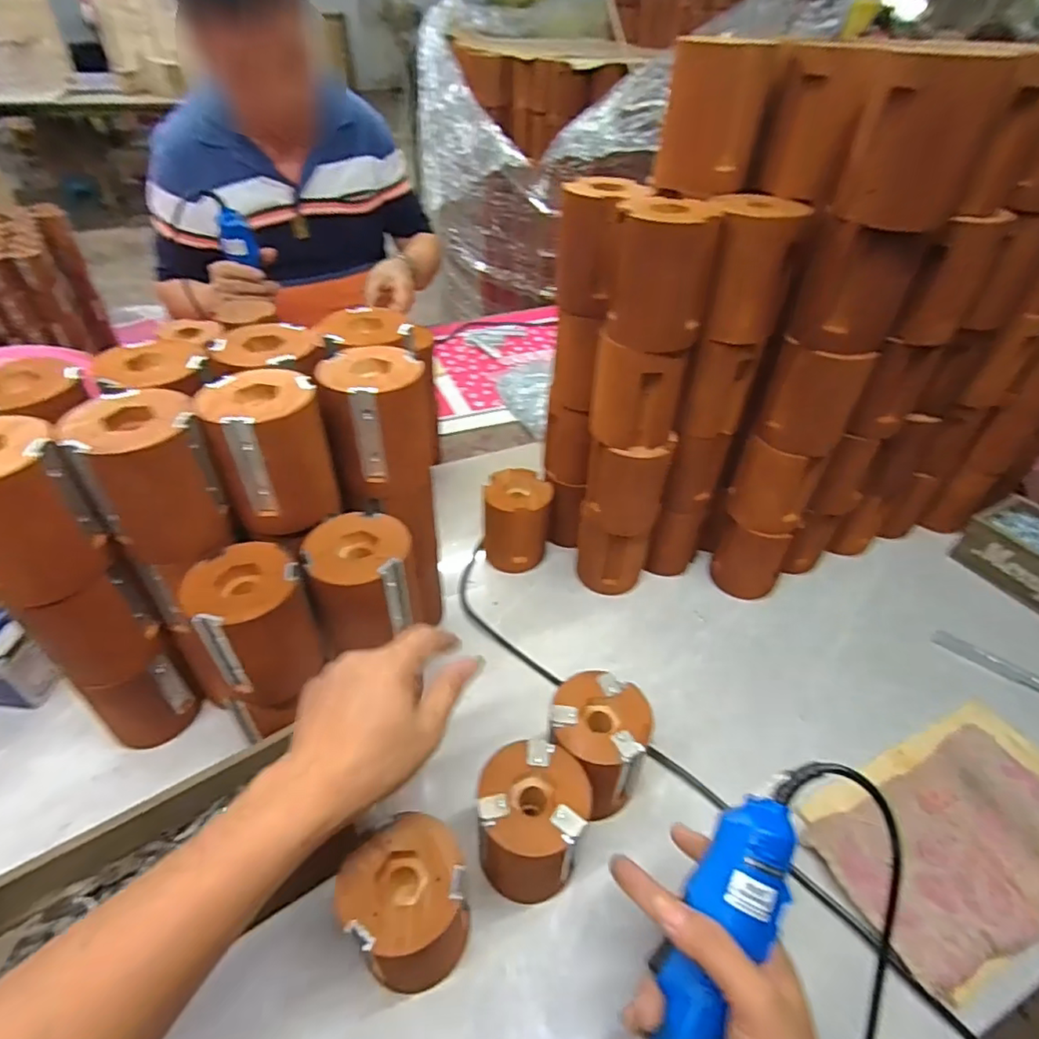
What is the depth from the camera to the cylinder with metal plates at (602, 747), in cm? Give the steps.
Opposite edges: (601, 670), (601, 820)
Actual size across the view: about 12.3 cm
Apparent size = 820 - 670 = 150 px
Focal length: about 580 px
Depth = focal length * actual size / apparent size = 580 * 12.3 / 150 = 47.6 cm
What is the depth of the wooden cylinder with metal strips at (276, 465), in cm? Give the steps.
Opposite edges: (245, 371), (306, 533)
Actual size across the view: about 13.2 cm
Apparent size = sqrt((306 - 245)^2 + (533 - 371)^2) = 173 px
Depth = focal length * actual size / apparent size = 580 * 13.2 / 173 = 44.3 cm
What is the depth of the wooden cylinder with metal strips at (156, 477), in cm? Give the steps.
Opposite edges: (115, 395), (175, 564)
Actual size across the view: about 12.9 cm
Apparent size = sqrt((175 - 115)^2 + (564 - 395)^2) = 179 px
Depth = focal length * actual size / apparent size = 580 * 12.9 / 179 = 41.8 cm
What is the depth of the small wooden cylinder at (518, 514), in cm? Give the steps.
Opposite edges: (517, 468), (517, 573)
Actual size across the view: about 12.6 cm
Apparent size = 573 - 468 = 105 px
Depth = focal length * actual size / apparent size = 580 * 12.6 / 105 = 69.6 cm
